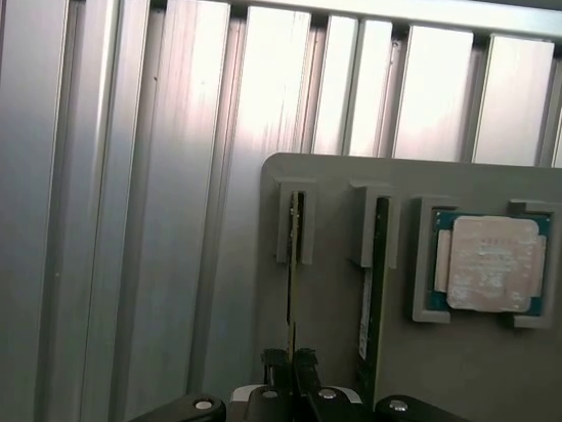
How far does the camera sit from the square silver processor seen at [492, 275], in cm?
18.2 centimetres.

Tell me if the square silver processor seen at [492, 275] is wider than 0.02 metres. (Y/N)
Y.

